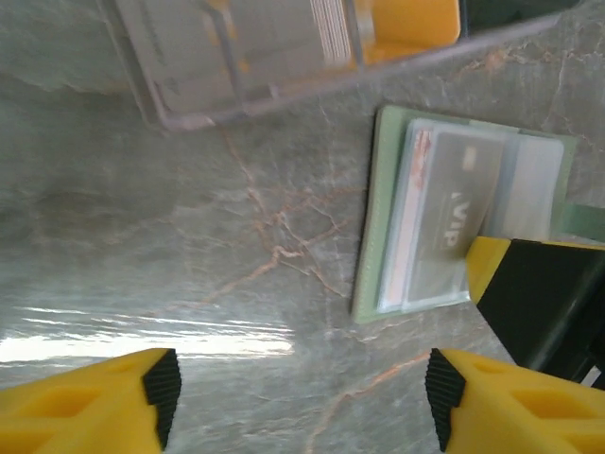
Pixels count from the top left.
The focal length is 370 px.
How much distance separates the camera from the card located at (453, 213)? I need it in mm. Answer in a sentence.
That's 199 millimetres.
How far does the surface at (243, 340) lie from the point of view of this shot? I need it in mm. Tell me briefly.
About 161 millimetres.
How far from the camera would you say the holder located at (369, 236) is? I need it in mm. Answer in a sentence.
The camera is 177 millimetres from the holder located at (369, 236).
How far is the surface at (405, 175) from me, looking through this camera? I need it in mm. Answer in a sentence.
The depth is 178 millimetres.
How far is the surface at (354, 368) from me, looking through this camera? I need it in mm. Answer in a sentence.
The depth is 198 millimetres.
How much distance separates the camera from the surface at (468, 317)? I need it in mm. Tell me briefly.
Looks like 235 millimetres.
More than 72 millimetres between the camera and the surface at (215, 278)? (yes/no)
Yes.
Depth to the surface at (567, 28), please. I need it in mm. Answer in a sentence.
It's about 213 millimetres away.
